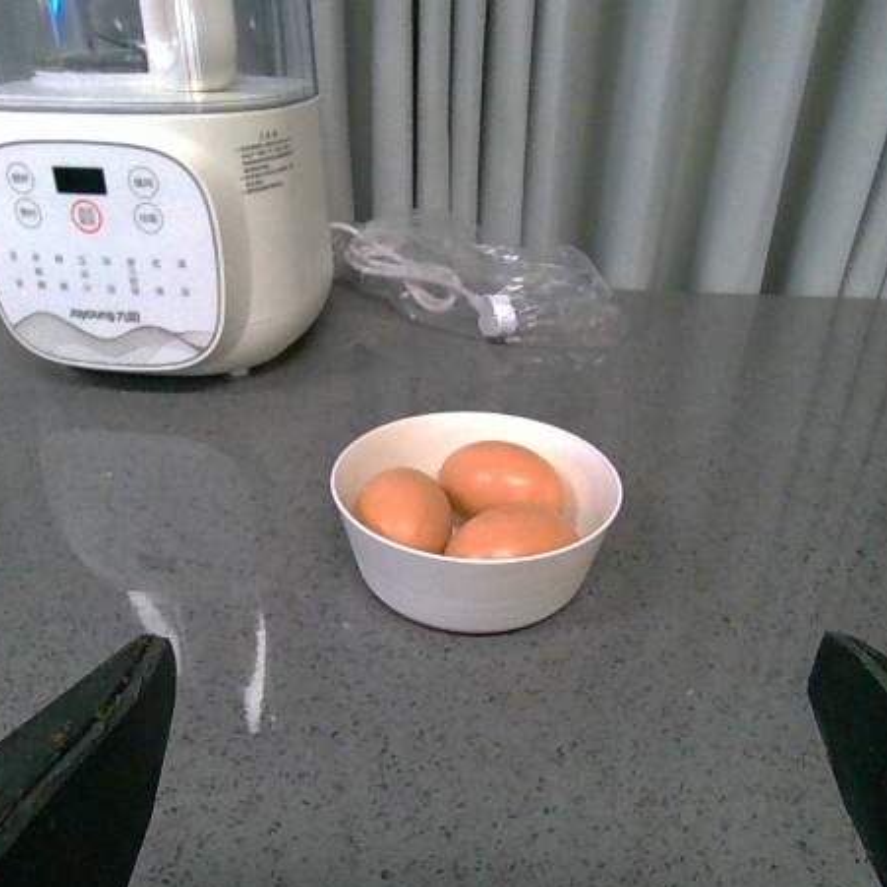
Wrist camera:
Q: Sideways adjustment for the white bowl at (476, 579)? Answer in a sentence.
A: In the left-right direction, the white bowl at (476, 579) is displaced from the claw by 1.4 cm to the right.
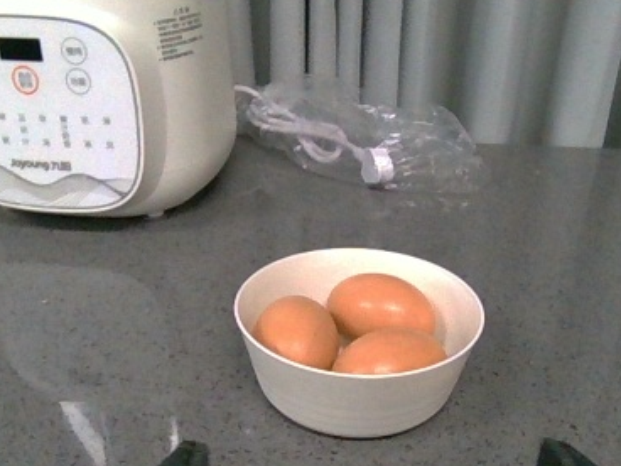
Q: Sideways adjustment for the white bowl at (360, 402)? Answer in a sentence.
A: In the left-right direction, the white bowl at (360, 402) is displaced from the claw by 1.5 cm to the right.
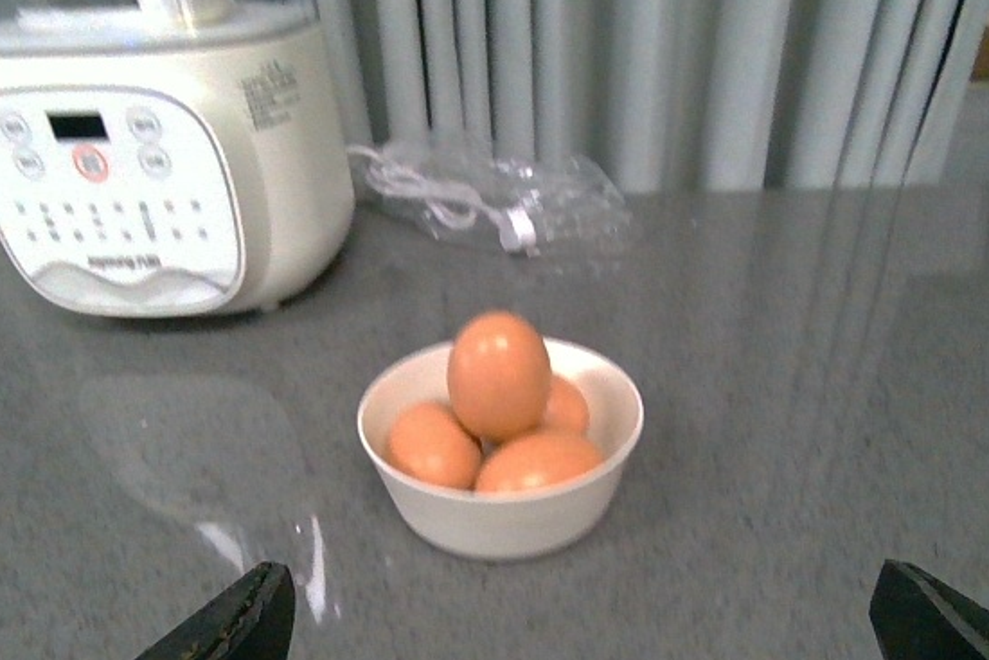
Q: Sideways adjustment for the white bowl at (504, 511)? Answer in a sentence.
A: In the left-right direction, the white bowl at (504, 511) is displaced from the claw by 1.0 cm to the left.
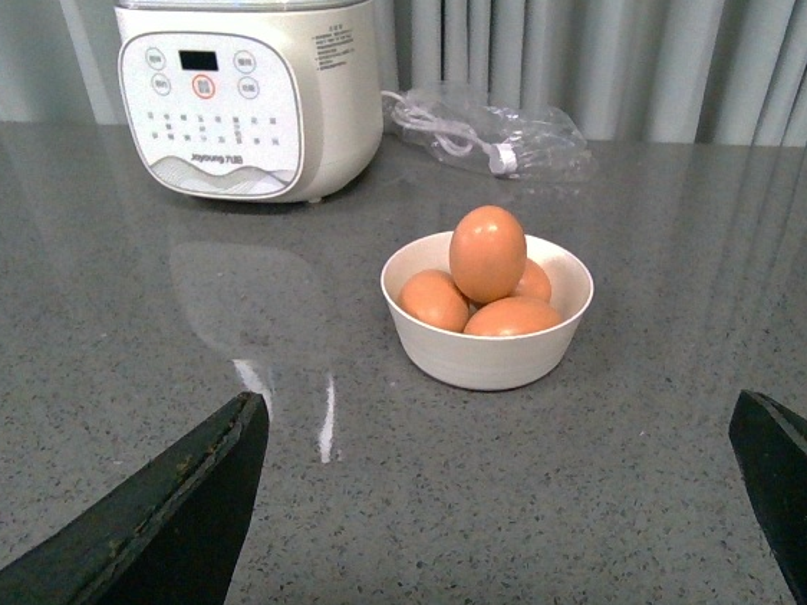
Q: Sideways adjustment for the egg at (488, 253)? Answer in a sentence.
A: In the left-right direction, the egg at (488, 253) is displaced from the claw by 1.6 cm to the right.
